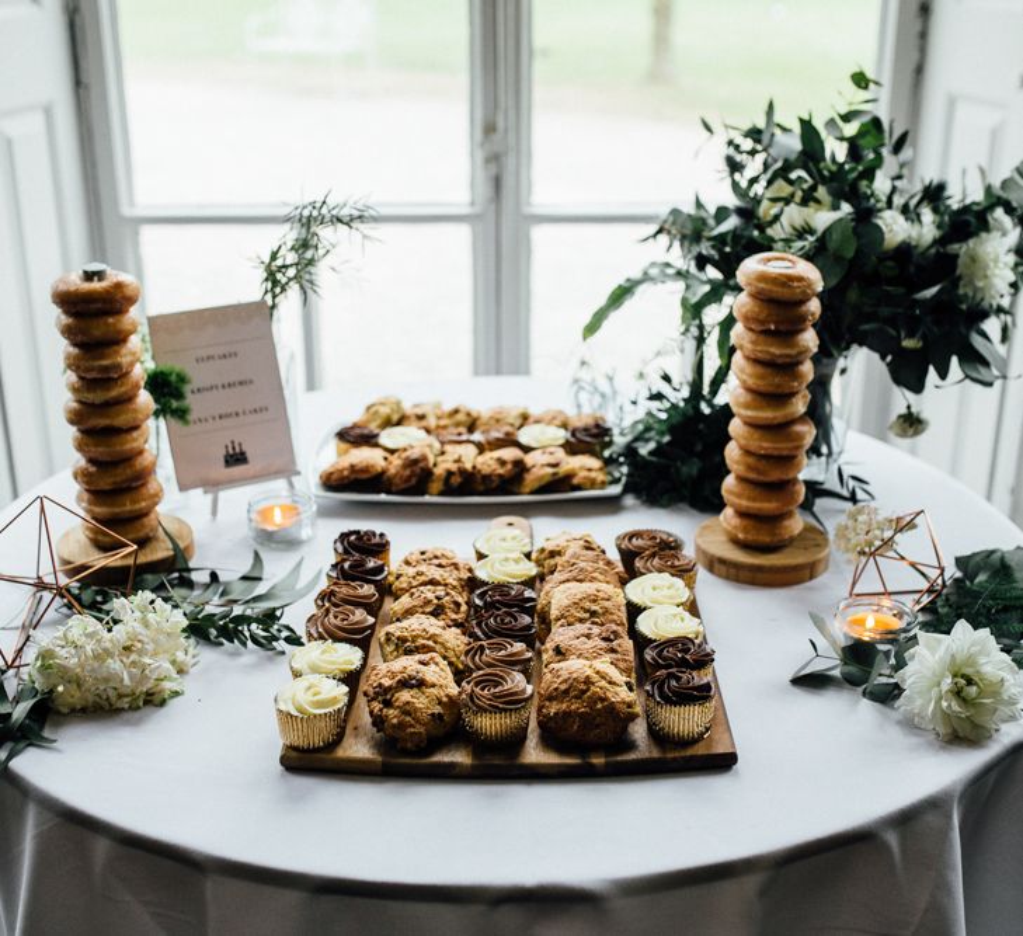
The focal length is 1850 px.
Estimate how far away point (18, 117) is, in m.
2.69
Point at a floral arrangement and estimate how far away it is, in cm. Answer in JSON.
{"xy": [115, 658], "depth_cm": 167.6}
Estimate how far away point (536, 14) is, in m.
2.87
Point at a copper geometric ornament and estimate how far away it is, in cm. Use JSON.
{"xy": [901, 566], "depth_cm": 194.8}
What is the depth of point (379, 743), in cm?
162.4
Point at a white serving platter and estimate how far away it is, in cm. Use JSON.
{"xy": [444, 500], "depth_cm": 208.0}
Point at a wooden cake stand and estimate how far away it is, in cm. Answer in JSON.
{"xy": [762, 562], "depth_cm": 190.3}
